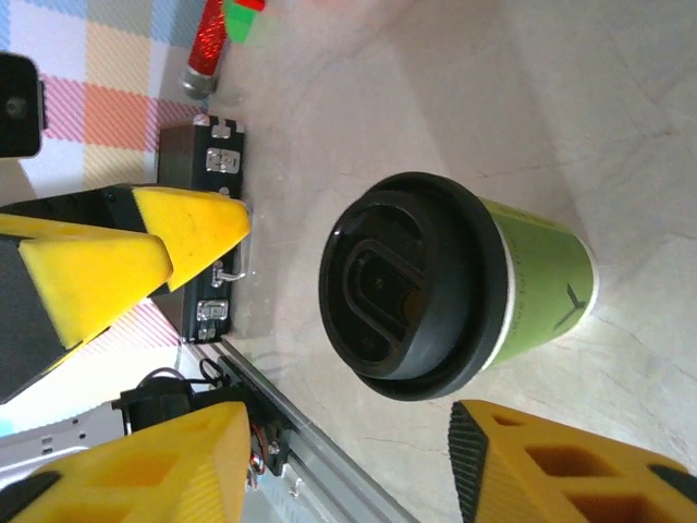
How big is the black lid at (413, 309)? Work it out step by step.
Physical size ≈ 8.5 cm
Endpoints: (413, 173), (413, 399)
Apparent size = 399 - 173 = 226 px
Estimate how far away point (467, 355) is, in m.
0.142
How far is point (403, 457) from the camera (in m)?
0.327
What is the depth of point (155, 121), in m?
0.701
